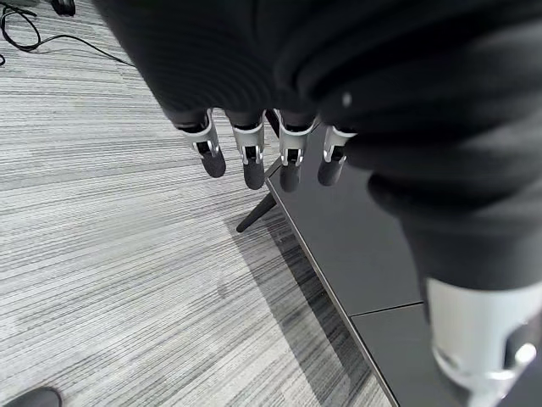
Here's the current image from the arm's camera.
How much deeper does point (474, 355) sit in the image than point (411, 69)? In cm, please. Round it. -> Approximately 4 centimeters.
How far away from the viewer does point (113, 332) sit? In cm, please. Round it. -> Approximately 52 centimeters.
How far back from the lens is point (428, 301)? In cm, please. Round it. -> Approximately 8 centimeters.
Which is the far one, point (16, 232) or point (262, 329)? -> Point (262, 329).
